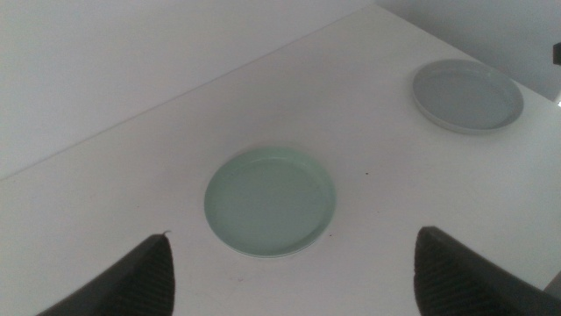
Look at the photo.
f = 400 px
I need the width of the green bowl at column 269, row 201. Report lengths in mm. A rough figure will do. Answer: 185 mm
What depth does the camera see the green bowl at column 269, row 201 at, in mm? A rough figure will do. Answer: 570 mm
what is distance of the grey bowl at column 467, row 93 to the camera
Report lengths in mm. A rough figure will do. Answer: 698 mm
